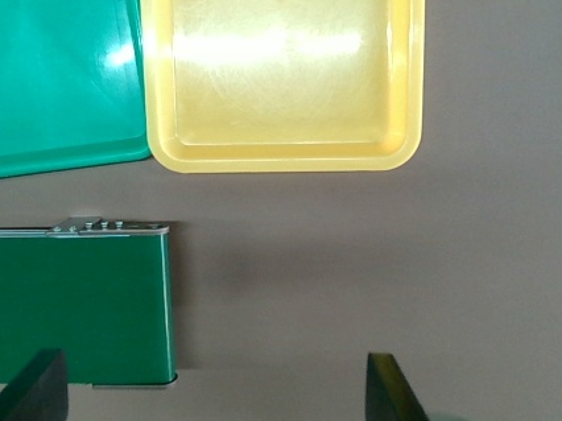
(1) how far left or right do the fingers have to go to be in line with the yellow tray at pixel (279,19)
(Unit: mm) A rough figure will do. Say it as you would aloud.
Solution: Right: thirty-seven millimetres.
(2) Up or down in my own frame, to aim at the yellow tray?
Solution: Up.
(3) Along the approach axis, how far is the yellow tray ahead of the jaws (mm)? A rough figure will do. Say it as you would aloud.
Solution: Three hundred sixty-one millimetres.
